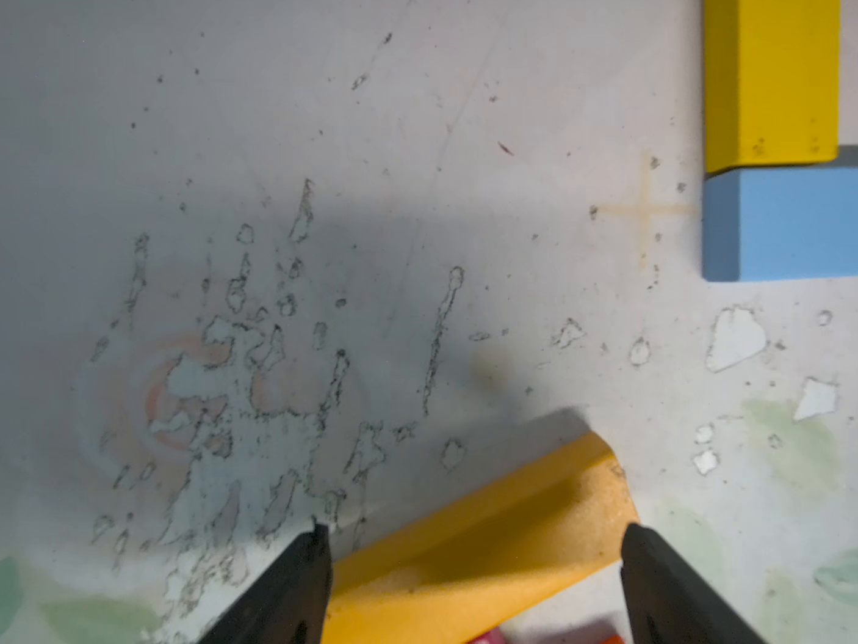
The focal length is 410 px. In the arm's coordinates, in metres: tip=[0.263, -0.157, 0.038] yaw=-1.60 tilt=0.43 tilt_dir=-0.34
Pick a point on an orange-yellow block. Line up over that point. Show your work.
Orange-yellow block: pixel (492, 545)
Going straight down, the gripper lands at: (464, 476)
Error right in the image ~ 0.006 m
Error up in the image ~ -0.014 m
Image right, in the arm's axes = (cos(yaw), sin(yaw)) = (cos(-1.60), sin(-1.60)) = (-0.029, -1.000)
Image up, in the arm's axes = (-sin(yaw), cos(yaw)) = (1.000, -0.029)
Move = error right * image right + error up * image up = 0.006 * (-0.029, -1.000) + (-0.014) * (1.000, -0.029) = (-0.014, -0.006) m
Target = tip + move = (0.263, -0.157) + (-0.014, -0.006) = (0.249, -0.163) m
Length of the move = sqrt((-0.014)**2 + (-0.006)**2) = 0.015 m
Lined up before the move (within 0.02 m)? 0.015 < 0.02, so yes
